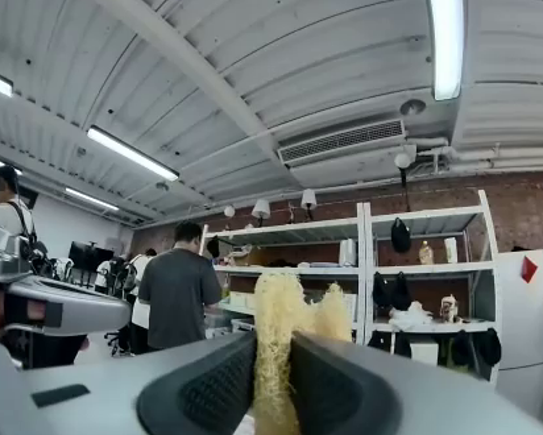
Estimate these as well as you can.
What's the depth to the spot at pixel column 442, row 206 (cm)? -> Somewhere near 170.1 cm.
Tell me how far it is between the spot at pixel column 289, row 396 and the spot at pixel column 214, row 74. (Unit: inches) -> Close to 76.0 in.
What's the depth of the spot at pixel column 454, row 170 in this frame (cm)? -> That's 157.3 cm.
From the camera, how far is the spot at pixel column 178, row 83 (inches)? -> I'd estimate 61.9 in.
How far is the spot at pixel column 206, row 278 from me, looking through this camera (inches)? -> Roughly 45.4 in.
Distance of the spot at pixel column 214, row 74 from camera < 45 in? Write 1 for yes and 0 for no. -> 0
